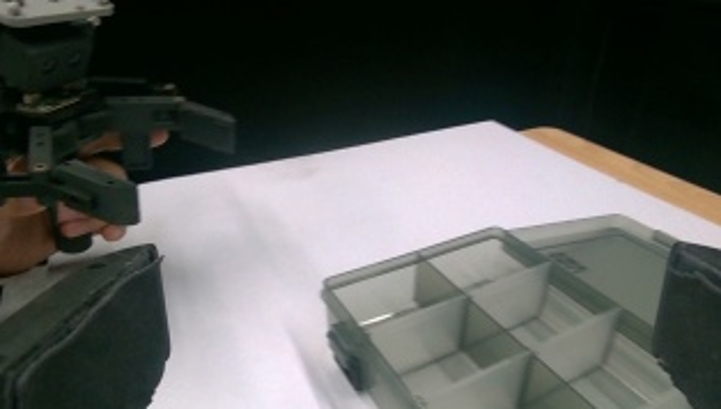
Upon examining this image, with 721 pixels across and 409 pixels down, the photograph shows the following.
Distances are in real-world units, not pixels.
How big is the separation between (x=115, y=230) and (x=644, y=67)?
144.9 centimetres

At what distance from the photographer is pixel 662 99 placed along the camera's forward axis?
4.431 ft

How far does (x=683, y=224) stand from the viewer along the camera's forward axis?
0.416 meters

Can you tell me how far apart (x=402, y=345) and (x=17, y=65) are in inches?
10.11

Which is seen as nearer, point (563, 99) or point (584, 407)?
point (584, 407)

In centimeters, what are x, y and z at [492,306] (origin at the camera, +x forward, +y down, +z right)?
(28.6, 5.9, 7.7)

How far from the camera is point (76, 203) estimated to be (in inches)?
9.86

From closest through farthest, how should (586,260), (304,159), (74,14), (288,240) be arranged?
(74,14)
(586,260)
(288,240)
(304,159)

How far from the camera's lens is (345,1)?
914mm

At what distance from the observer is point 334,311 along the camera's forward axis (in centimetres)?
27.1

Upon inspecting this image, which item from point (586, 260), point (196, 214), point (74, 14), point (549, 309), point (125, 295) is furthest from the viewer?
point (196, 214)

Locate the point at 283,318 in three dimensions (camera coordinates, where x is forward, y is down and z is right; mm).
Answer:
(317, 73, -49)

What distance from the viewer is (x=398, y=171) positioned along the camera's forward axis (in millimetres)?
518

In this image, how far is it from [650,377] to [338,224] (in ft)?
0.822

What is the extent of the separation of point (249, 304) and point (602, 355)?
0.710 feet

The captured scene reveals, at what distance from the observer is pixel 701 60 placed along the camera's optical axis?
1.259m

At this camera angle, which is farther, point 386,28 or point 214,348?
point 386,28

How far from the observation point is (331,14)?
91.0cm

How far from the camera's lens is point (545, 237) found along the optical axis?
1.185ft

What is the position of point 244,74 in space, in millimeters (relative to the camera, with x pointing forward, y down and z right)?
(865, -221, -197)

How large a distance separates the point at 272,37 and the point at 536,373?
2.523 feet

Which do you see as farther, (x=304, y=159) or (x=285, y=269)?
(x=304, y=159)
